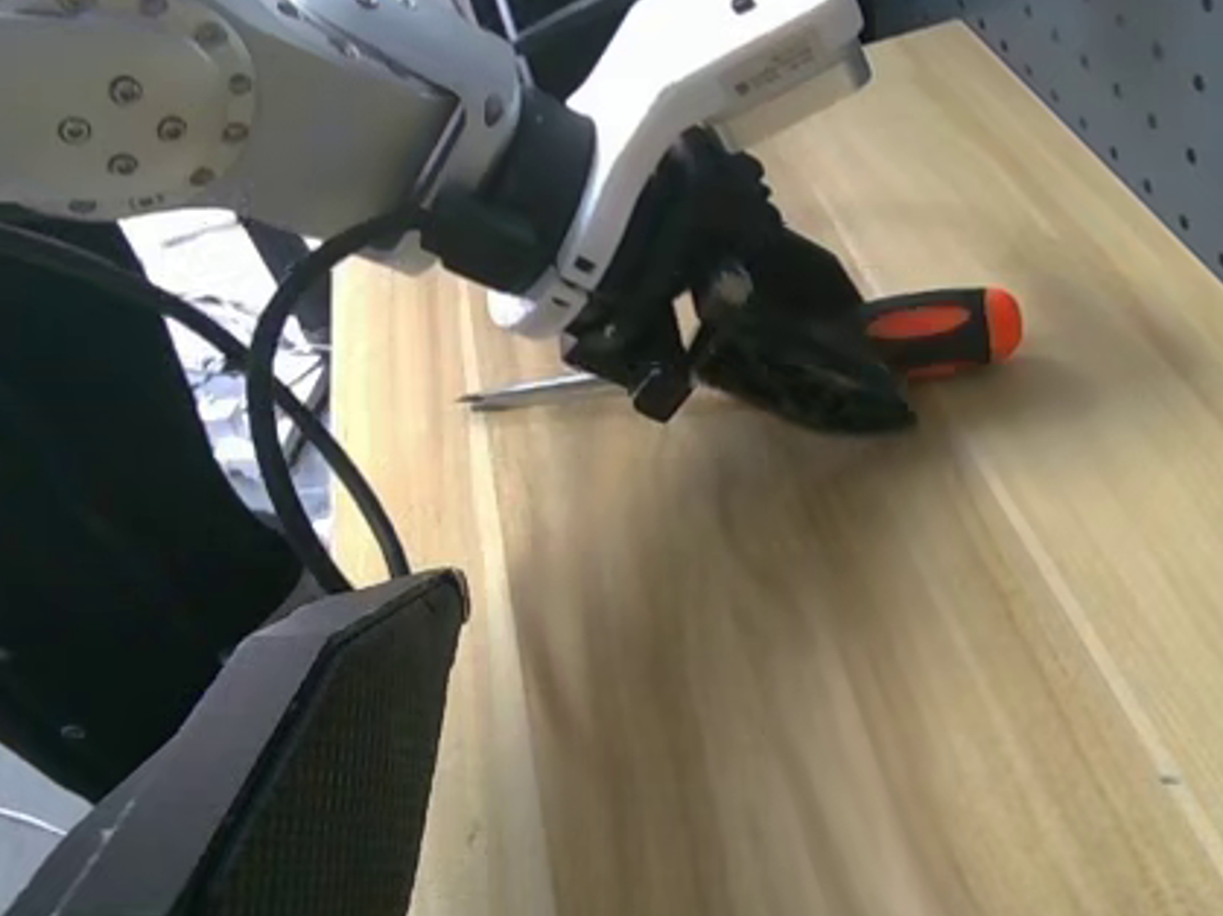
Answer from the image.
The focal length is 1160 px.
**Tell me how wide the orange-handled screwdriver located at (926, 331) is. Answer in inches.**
1.0 in.

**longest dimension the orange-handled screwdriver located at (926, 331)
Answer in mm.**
46 mm.

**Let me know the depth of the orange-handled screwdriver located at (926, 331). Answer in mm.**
344 mm.

